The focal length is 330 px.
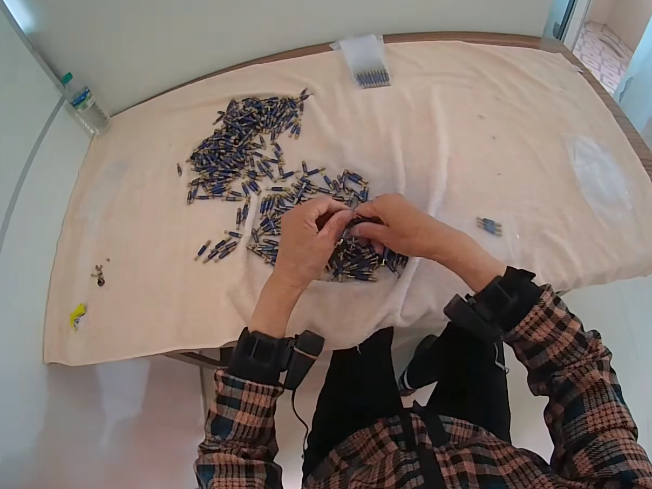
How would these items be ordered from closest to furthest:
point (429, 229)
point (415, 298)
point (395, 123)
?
point (429, 229) < point (415, 298) < point (395, 123)

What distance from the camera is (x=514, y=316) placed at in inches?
11.60

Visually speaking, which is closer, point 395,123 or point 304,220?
point 304,220

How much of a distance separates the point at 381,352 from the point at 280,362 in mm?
376

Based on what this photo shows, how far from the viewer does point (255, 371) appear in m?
0.334

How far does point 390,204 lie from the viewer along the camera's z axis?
372mm

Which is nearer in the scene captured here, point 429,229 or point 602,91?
point 429,229

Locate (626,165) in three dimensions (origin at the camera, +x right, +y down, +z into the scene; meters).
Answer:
(0.602, -0.183, 0.453)

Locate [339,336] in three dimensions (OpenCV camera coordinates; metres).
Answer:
(0.017, 0.119, 0.420)

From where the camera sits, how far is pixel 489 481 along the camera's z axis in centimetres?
20.4

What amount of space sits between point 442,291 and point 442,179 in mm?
184

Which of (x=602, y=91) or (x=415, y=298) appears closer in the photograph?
(x=415, y=298)

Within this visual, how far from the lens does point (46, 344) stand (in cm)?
48.5

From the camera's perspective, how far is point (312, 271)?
0.361 m

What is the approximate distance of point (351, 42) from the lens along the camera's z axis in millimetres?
636

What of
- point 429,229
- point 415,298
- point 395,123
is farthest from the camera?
point 395,123

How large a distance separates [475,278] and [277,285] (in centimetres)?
21.1

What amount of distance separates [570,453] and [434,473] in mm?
134

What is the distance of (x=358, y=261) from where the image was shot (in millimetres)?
447

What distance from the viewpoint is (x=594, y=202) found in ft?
1.398

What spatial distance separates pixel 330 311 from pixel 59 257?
64.0 centimetres

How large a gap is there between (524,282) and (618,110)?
2.237 ft

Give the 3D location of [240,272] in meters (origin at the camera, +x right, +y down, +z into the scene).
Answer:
(-0.123, 0.039, 0.466)
